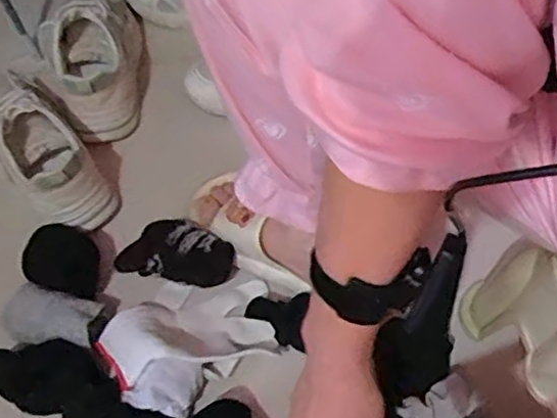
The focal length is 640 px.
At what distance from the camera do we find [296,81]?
0.341 meters

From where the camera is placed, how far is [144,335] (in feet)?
2.126

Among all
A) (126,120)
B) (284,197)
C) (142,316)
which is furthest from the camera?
(126,120)

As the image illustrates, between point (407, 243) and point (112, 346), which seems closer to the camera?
point (407, 243)

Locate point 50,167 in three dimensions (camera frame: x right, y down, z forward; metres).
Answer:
(-0.264, -0.050, 0.783)

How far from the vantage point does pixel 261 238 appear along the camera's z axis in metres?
0.674

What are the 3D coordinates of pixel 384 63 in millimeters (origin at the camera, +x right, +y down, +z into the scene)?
(50, -68, 291)

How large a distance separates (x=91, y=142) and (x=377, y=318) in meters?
0.522

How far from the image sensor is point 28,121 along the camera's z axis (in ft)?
2.588

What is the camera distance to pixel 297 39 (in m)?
0.336

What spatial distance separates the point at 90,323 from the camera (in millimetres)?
681

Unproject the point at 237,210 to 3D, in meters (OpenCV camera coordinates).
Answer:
(-0.042, 0.001, 0.686)

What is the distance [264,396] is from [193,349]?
87mm

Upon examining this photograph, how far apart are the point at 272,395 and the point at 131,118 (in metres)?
0.396

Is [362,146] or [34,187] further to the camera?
[34,187]

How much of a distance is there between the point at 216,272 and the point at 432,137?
43.2 cm

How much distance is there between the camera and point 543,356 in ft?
1.710

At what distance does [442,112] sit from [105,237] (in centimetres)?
55.4

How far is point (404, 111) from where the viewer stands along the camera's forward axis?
0.302 m

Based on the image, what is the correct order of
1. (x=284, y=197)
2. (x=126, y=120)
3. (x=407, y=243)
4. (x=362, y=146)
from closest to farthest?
(x=362, y=146)
(x=407, y=243)
(x=284, y=197)
(x=126, y=120)

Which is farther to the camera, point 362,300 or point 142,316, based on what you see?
point 142,316

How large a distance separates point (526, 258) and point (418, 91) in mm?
320

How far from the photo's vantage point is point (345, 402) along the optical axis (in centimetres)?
46.9
